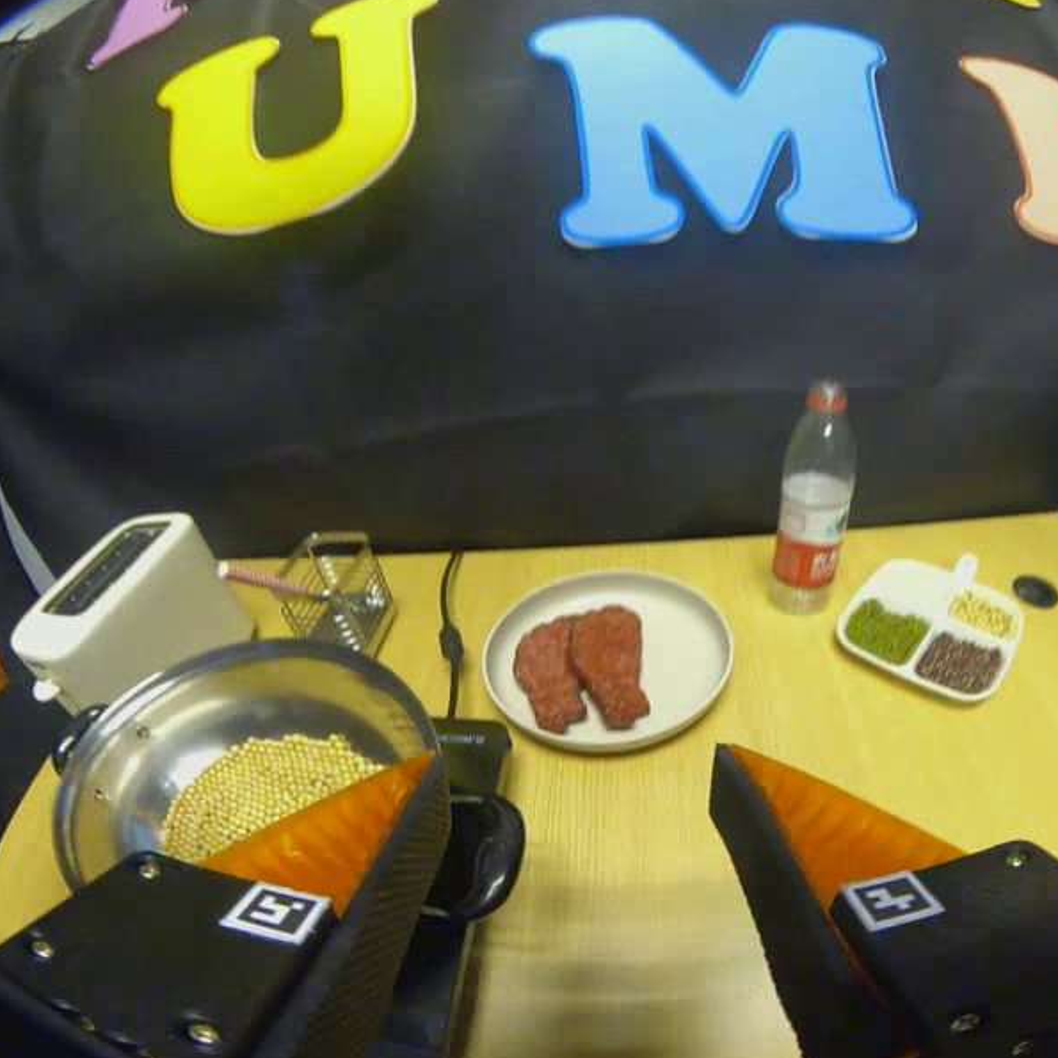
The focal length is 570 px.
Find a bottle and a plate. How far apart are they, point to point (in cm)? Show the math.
Bottle: pixel (820, 456), depth ≈ 42.2 cm
Plate: pixel (685, 628), depth ≈ 49.1 cm
Difference across the image ≈ 19.3 cm
Depth difference = 49.1 − 42.2 = 6.9 cm
Straight-line distance = √(difference across the image² + depth difference²) = √(19.3² + 6.9²) = 20.5 cm
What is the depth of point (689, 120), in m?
0.39
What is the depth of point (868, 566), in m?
0.54
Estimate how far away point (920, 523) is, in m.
0.58
